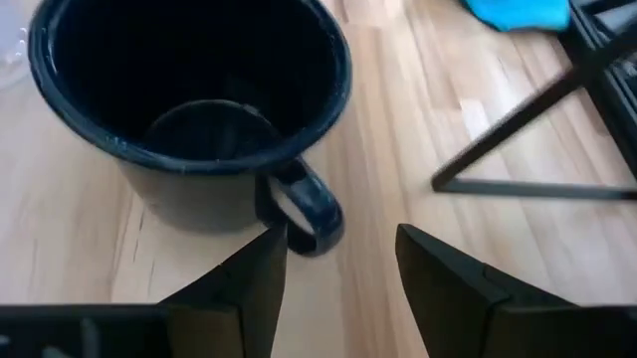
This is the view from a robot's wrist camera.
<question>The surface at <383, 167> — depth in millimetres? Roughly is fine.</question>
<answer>213 mm.</answer>
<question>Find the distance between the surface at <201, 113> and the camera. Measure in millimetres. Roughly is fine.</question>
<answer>192 mm.</answer>
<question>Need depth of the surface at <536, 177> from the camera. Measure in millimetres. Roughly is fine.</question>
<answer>244 mm.</answer>
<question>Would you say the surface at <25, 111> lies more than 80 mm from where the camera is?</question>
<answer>Yes.</answer>
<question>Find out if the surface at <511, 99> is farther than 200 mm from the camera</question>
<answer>Yes.</answer>
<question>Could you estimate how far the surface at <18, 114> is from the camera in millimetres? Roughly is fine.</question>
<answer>170 mm.</answer>
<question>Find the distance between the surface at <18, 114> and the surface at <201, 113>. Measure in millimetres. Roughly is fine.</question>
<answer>93 mm.</answer>
